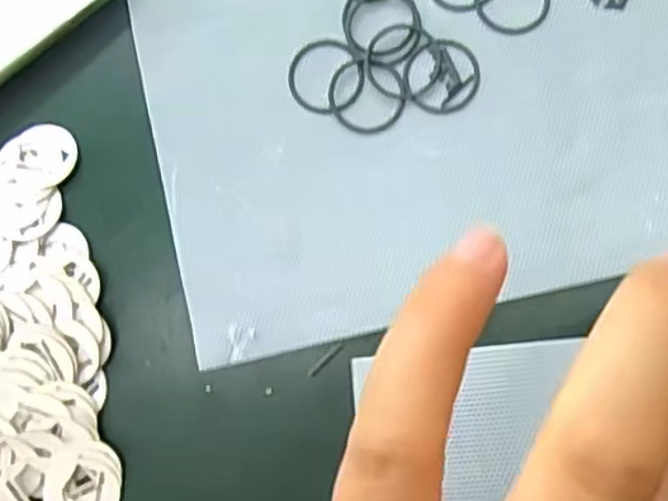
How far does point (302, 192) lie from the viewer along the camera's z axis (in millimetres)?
198

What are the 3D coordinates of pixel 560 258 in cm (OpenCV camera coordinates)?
(5.7, 0.2, 18.0)

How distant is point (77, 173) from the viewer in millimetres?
207

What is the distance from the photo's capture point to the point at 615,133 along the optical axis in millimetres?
185

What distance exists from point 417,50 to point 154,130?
7.5 centimetres

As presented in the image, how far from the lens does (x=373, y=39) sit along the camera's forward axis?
0.645 ft

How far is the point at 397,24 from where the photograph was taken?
19.6 cm

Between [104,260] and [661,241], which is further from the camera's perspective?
[104,260]

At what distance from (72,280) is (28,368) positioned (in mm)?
24

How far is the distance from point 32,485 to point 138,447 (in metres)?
0.027

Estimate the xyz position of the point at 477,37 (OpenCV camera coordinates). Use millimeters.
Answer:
(39, -57, 193)

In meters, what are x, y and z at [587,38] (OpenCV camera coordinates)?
(0.068, -0.057, 0.189)

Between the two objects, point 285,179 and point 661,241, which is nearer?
point 661,241

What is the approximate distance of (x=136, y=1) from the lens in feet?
0.689

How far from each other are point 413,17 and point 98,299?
113 millimetres

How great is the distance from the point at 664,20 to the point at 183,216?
13.9 centimetres

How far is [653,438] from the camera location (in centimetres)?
9.6

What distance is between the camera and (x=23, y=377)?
0.195 m

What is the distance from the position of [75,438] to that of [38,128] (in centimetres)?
8.4

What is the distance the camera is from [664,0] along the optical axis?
187 millimetres
